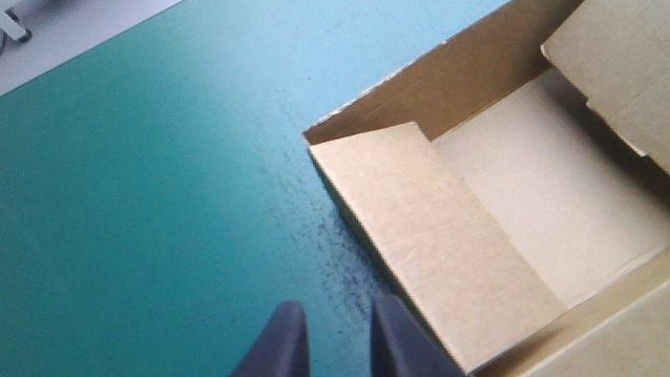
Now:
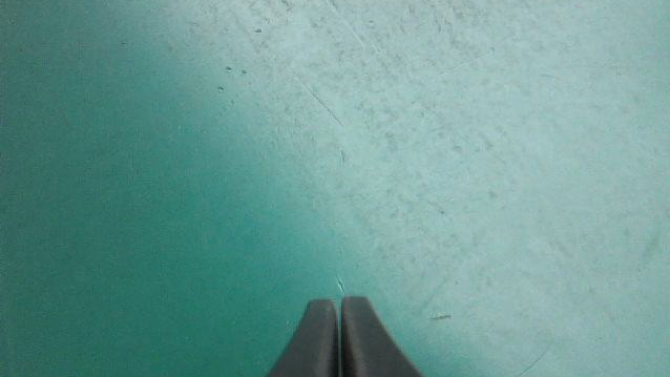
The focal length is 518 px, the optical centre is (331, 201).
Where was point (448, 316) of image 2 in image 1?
out of view
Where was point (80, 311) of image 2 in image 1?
out of view
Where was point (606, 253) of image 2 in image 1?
out of view
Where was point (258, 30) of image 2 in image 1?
[339, 334]
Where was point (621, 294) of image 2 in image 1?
out of view
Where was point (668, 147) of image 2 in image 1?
out of view
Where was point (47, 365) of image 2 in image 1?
out of view
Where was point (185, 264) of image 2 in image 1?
out of view
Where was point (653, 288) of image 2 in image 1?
out of view
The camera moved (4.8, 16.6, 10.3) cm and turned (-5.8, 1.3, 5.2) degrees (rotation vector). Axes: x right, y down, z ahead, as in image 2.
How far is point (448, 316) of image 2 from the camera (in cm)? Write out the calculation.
In image 1: out of view, so can't triangulate
Depth by eye ≈ 24.3 cm
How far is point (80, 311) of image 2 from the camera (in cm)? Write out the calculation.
In image 1: out of view, so can't triangulate
Depth by eye ≈ 28.6 cm
